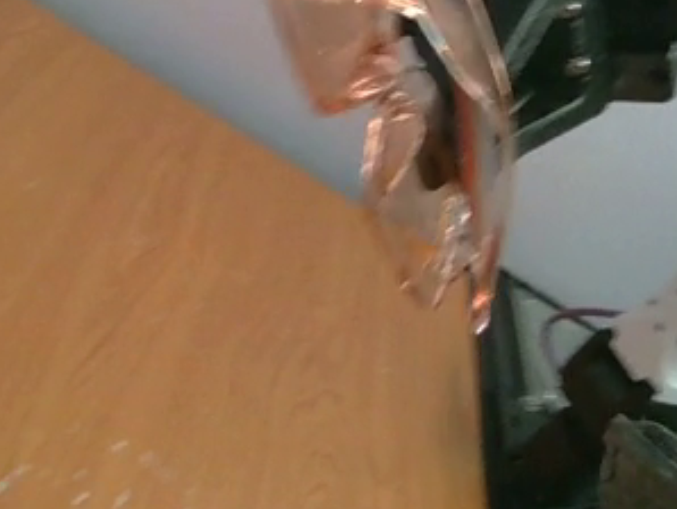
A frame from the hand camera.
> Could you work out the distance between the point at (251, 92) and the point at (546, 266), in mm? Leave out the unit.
374
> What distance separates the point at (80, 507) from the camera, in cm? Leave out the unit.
47.4
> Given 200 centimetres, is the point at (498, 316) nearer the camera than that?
yes
